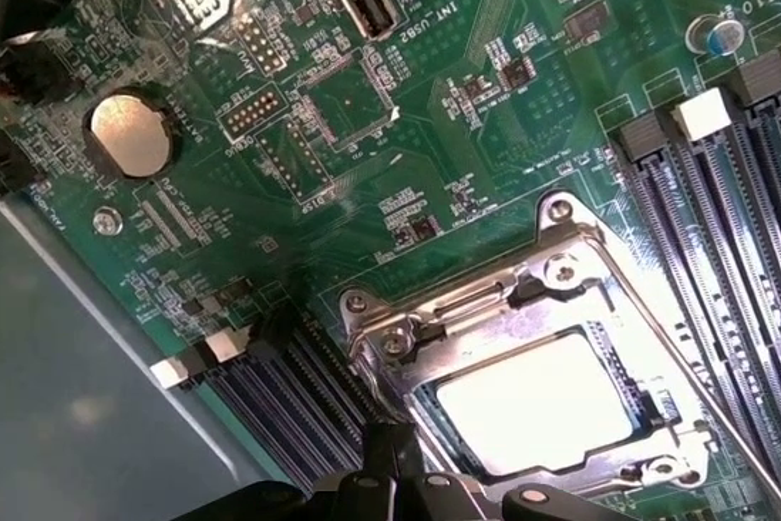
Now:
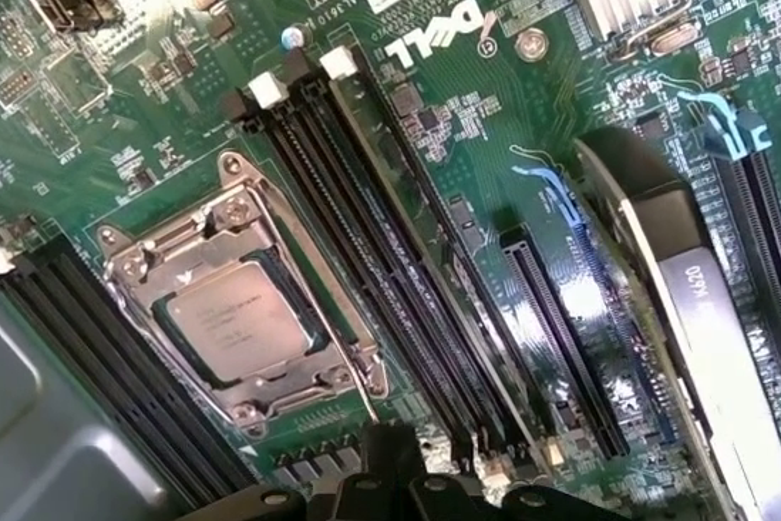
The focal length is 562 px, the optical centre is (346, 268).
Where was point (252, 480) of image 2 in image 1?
out of view
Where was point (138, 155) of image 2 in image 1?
[419, 199]
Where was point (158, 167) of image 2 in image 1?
[447, 214]
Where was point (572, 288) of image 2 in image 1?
out of view
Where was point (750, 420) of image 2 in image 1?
out of view
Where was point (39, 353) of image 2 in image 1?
[231, 442]
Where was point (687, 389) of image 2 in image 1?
out of view
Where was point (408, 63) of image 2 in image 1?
out of view
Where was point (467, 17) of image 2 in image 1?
out of view
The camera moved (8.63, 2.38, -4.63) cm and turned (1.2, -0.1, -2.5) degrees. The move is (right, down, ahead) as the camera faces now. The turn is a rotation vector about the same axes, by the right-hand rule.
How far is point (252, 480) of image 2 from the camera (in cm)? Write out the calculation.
In image 1: out of view, so can't triangulate
Depth by eye ≈ 24.1 cm
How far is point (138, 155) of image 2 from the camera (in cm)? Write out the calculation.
In image 1: (419, 199)
Lens distortion: small
With the camera's turn undone = (419, 199) rotated by (-1.2, 0.1, 2.5) degrees = (423, 214)
Disparity in x = 423 - 138 = 285 px
Pixels from centre = 423 - 346 = 77 px
Depth = (focal length × move right - pixels from centre × move ahead) / disparity = (562 × 8.63 - 77 × (-4.63)) / 285 = (4850.06 - (-356.51)) / 285 = 5206.57 / 285 = 18.3 cm
